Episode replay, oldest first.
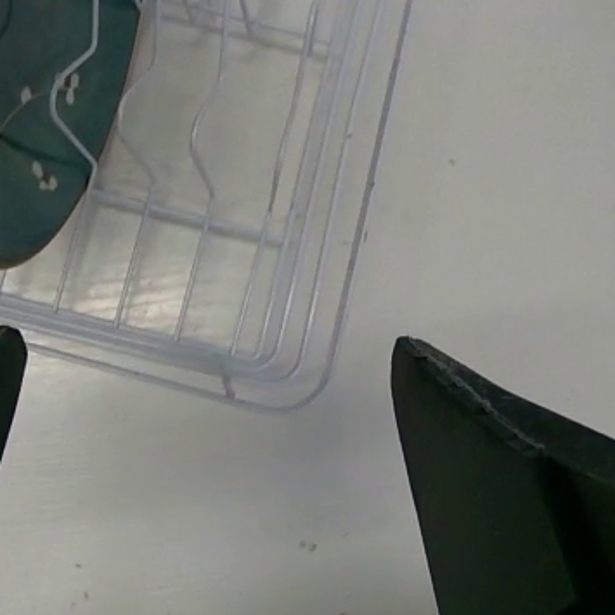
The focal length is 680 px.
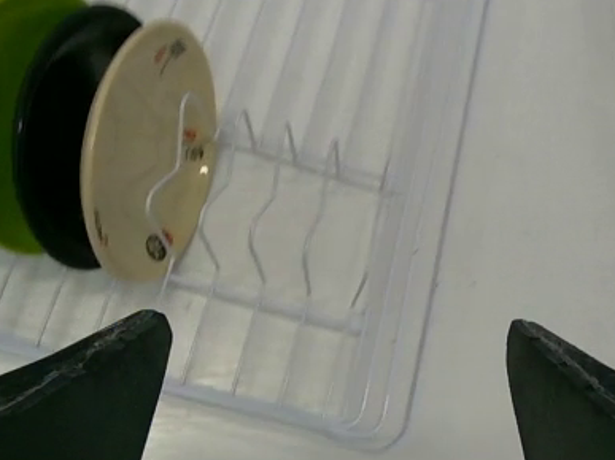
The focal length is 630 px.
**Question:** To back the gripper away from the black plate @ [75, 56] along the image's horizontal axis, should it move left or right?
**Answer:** right

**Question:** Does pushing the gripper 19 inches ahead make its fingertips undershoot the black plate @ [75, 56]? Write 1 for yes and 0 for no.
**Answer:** 0

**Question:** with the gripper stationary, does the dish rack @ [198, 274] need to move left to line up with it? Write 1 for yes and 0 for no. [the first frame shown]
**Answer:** 0

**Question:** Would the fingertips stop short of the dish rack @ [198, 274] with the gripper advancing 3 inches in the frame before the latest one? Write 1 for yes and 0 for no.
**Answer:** 1

